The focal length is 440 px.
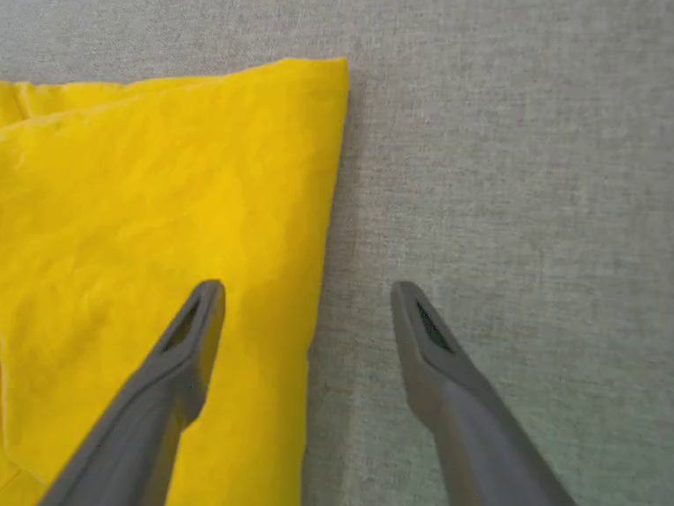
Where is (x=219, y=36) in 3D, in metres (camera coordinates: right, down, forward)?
(-0.047, -0.087, 0.169)

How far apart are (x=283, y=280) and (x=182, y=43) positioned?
119 mm

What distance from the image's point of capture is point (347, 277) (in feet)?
0.428

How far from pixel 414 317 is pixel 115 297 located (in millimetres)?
89

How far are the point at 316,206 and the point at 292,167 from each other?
13 mm

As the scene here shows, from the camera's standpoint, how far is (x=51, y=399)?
125 mm

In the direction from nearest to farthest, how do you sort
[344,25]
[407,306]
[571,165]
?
[407,306] < [571,165] < [344,25]

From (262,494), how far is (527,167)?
0.111m

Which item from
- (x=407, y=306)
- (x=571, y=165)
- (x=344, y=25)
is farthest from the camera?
(x=344, y=25)

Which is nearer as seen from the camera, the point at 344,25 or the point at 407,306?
the point at 407,306

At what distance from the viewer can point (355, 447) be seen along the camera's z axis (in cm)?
12.2

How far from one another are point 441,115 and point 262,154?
0.181 feet

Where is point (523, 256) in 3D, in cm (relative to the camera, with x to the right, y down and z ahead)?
(4.9, 0.1, 11.8)

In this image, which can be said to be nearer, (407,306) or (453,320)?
(407,306)

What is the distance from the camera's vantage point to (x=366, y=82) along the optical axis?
14.3 cm

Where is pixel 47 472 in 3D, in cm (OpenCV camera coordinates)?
(-8.6, 6.5, 12.5)

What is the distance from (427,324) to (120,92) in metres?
0.147

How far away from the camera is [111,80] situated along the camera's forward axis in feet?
0.595

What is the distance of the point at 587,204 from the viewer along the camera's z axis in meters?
0.116

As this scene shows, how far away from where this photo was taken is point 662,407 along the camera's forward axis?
104 millimetres

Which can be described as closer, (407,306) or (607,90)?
(407,306)

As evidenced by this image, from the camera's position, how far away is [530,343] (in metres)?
0.114

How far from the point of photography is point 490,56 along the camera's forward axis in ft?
0.437
